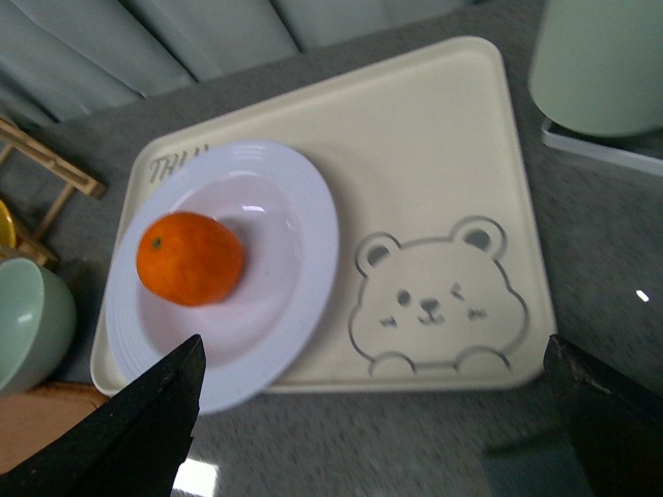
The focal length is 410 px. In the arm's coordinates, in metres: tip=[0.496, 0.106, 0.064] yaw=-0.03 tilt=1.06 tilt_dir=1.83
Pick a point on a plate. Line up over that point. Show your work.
Plate: pixel (259, 186)
Spot straight below the gripper: (477, 413)
Gap right in the image ≈ -0.152 m
Gap up in the image ≈ 0.187 m
Image right, in the arm's axes = (cos(yaw), sin(yaw)) = (cos(-0.03), sin(-0.03)) = (1.000, -0.030)
Image up, in the arm's axes = (-sin(yaw), cos(yaw)) = (0.030, 1.000)
Move = gap right × image right + gap up × image up = -0.152 × (1.000, -0.030) + 0.187 × (0.030, 1.000) = (-0.146, 0.192) m
New position = tip + move = (0.496, 0.106) + (-0.146, 0.192) = (0.350, 0.298) m
Length of the move = √((-0.146)² + 0.192²) = 0.241 m
Lined up to begin with (within 0.02 m)? 0.241 ≥ 0.02, so no
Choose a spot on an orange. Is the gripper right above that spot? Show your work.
Orange: pixel (190, 258)
Spot straight below the gripper: (477, 413)
Gap right in the image ≈ -0.171 m
Gap up in the image ≈ 0.102 m
Image right, in the arm's axes = (cos(yaw), sin(yaw)) = (cos(-0.03), sin(-0.03)) = (1.000, -0.030)
Image up, in the arm's axes = (-sin(yaw), cos(yaw)) = (0.030, 1.000)
Move = gap right × image right + gap up × image up = -0.171 × (1.000, -0.030) + 0.102 × (0.030, 1.000) = (-0.168, 0.107) m
New position = tip + move = (0.496, 0.106) + (-0.168, 0.107) = (0.328, 0.213) m
Length of the move = √((-0.168)² + 0.107²) = 0.199 m
Lined up (within 0.02 m)? 0.199 ≥ 0.02, so no
